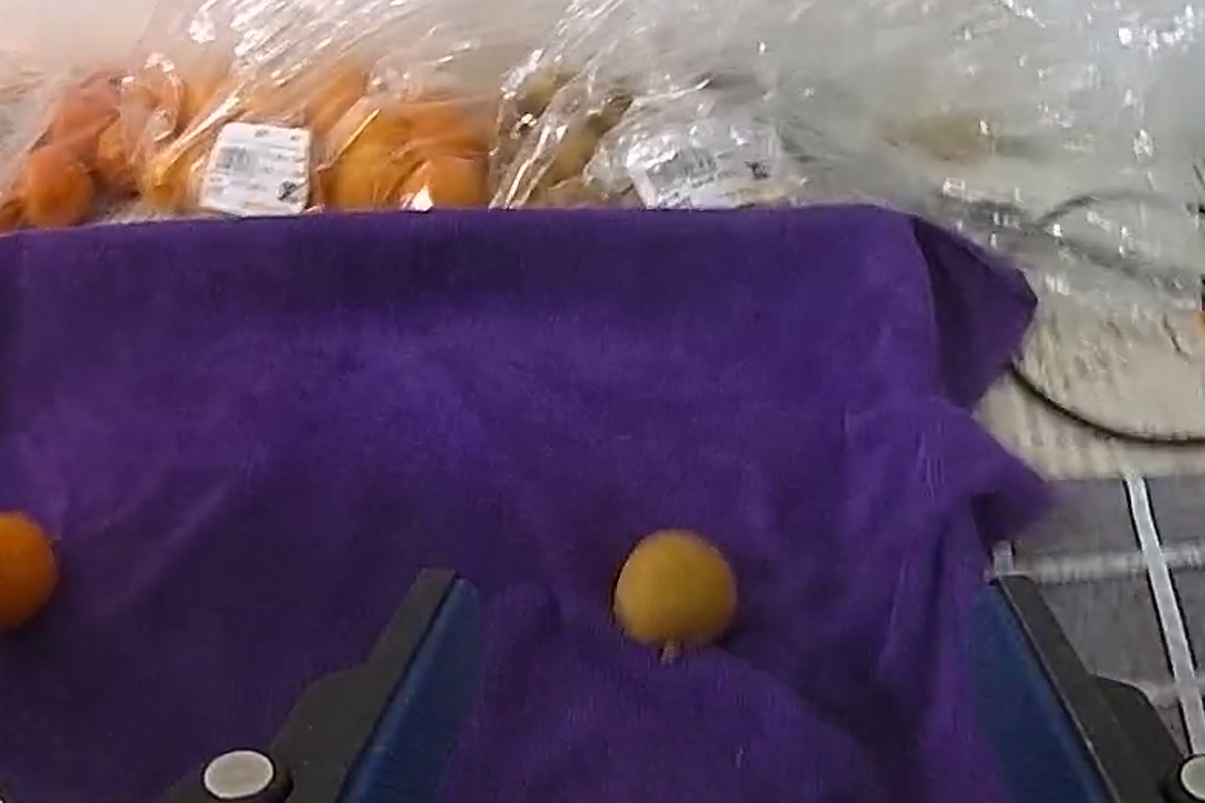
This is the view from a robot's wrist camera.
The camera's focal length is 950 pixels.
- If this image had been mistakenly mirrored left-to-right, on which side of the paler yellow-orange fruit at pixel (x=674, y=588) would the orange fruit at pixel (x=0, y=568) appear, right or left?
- right
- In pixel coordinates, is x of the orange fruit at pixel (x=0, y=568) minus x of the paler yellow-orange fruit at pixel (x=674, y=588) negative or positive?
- negative
